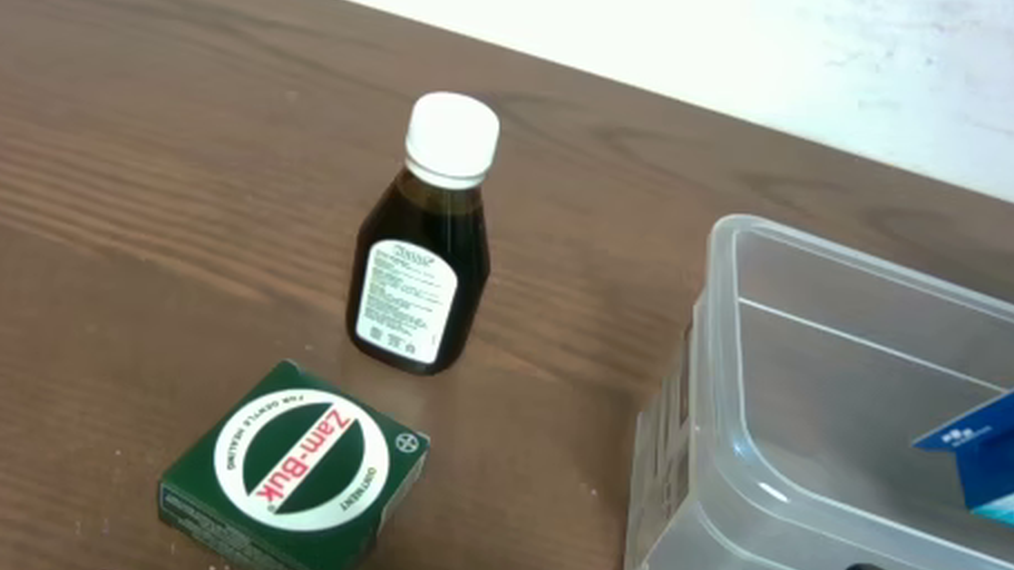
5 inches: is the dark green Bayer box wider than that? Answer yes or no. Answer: No.
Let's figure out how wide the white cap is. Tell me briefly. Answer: Somewhere near 1.1 inches.
